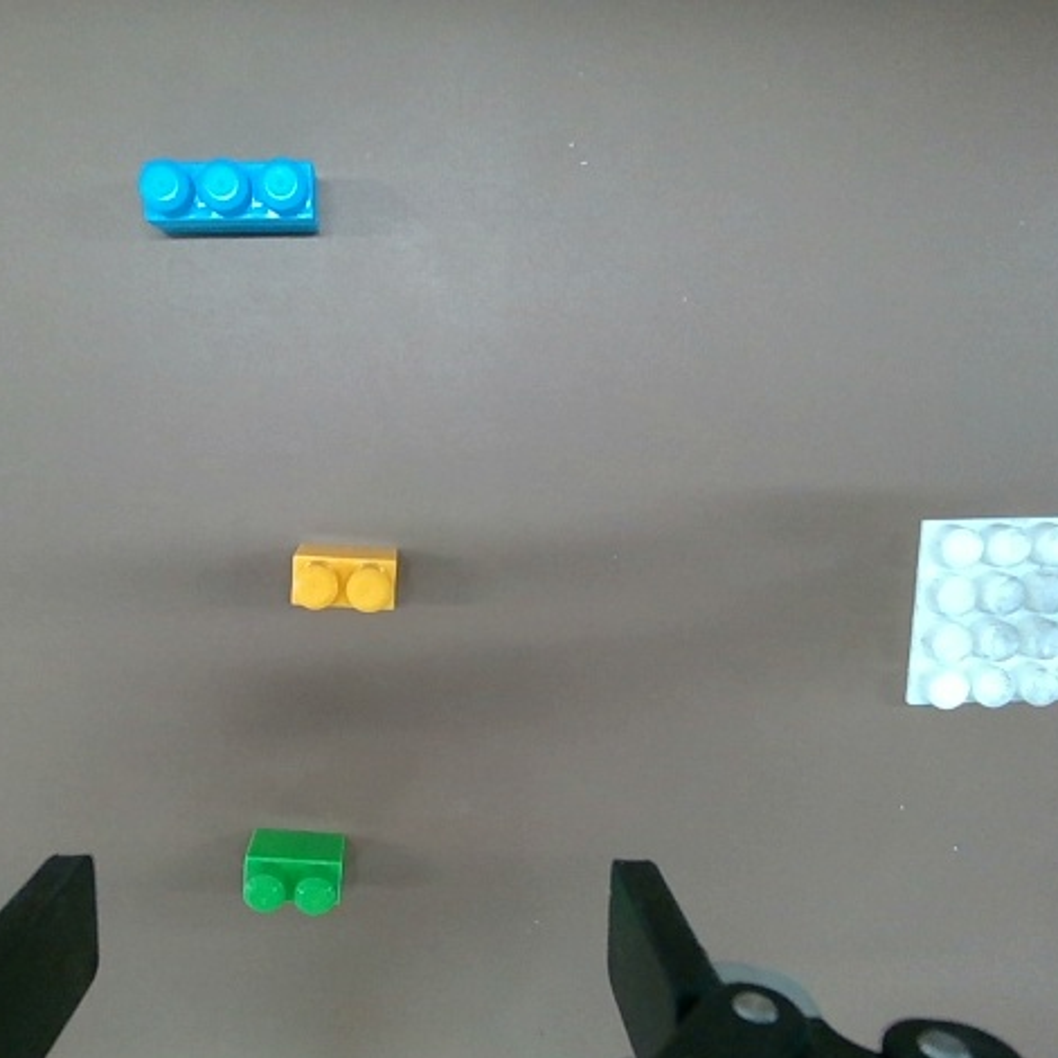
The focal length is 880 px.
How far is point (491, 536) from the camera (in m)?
0.56
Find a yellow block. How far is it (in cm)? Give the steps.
Location: (327, 575)
Opposite edges: (294, 576), (395, 580)
Size in the image = √((395 - 294)² + (580 - 576)²) = 101 px
Actual size ≈ 6.0 cm
Distance from the camera = focal length × actual size / size in the image = 880 × 6.0 / 101 = 52.3 cm
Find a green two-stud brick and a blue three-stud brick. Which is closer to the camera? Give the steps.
Green two-stud brick: pixel (293, 865), depth ≈ 56.4 cm
Blue three-stud brick: pixel (217, 196), depth ≈ 47.6 cm
Compare the depths: 47.6 < 56.4
Closer to the camera: blue three-stud brick
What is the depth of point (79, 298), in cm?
52.5
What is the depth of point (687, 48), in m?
0.51
